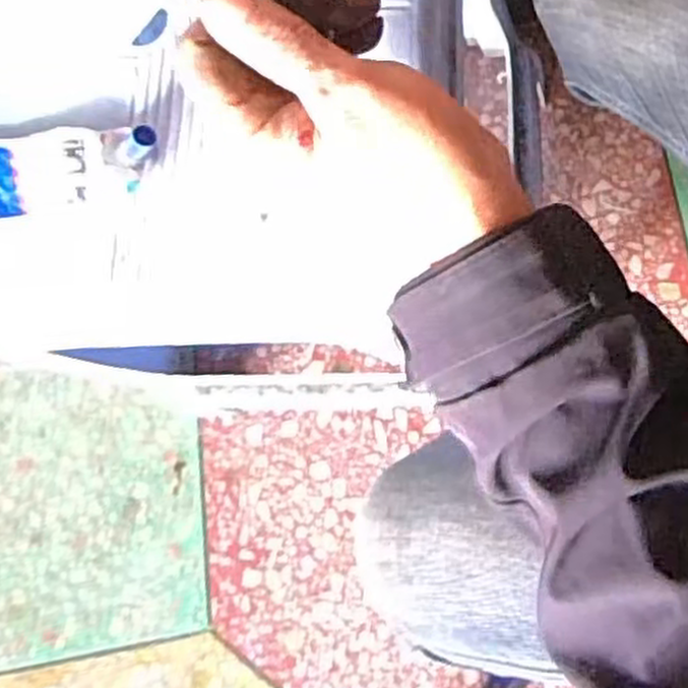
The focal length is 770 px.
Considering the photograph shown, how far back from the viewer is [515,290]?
0.252 metres

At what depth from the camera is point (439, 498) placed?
0.520 metres

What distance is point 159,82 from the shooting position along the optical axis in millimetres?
378

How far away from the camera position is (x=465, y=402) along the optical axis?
273 mm

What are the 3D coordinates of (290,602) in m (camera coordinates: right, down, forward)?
(-0.033, 0.220, 0.810)

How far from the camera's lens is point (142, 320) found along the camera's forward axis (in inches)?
15.54

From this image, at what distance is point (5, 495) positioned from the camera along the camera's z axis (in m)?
0.887

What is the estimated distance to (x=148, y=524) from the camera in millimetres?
849

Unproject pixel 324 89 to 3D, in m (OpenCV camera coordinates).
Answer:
(-0.005, -0.083, 0.243)

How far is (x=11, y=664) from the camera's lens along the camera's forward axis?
870 mm

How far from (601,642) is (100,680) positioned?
26.41 inches

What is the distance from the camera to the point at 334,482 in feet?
2.645

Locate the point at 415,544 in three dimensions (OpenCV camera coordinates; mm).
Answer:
(52, 115, 520)
